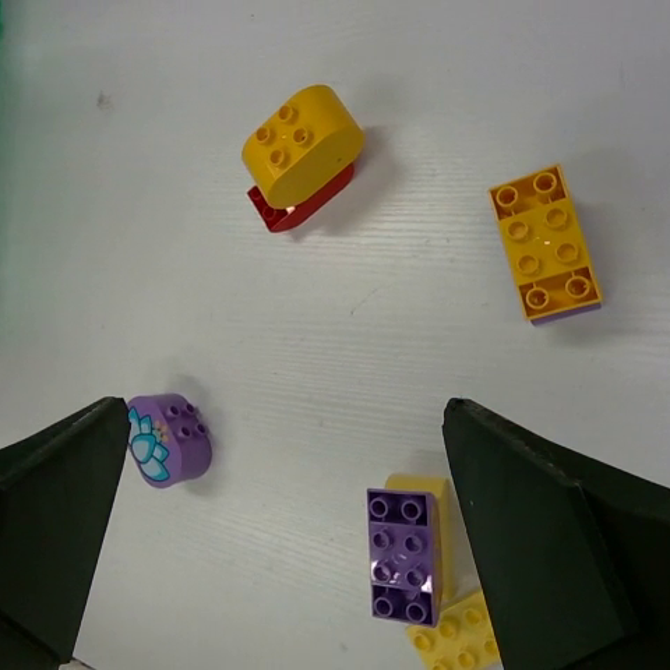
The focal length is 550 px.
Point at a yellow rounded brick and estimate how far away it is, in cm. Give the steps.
Location: (310, 138)
Edge pixels: (257, 183), (345, 110)
Apparent span = sqrt((345 - 257)**2 + (183 - 110)**2) = 114 px
Physical span ~ 5.8 cm
Depth = focal length * physical span / apparent span = 550 * 5.8 / 114 = 28.0 cm
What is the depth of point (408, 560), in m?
0.26
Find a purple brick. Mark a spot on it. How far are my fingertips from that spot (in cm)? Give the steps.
Where the fingertips would meet: pixel (282, 409), depth ~ 14.9 cm
Purple brick: pixel (404, 519), depth ~ 26.4 cm
Forward = object depth - fingertip depth = 26.4 - 14.9 = 11.5 cm
Right of the fingertips ~ 5.8 cm
Down from the fingertips ~ 6.9 cm
Straight-line distance = sqrt(forward**2 + right**2 + down**2) = sqrt(11.5**2 + 5.8**2 + 6.9**2) = 14.6 cm
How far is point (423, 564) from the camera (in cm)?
25.7
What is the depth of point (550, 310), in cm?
23.6
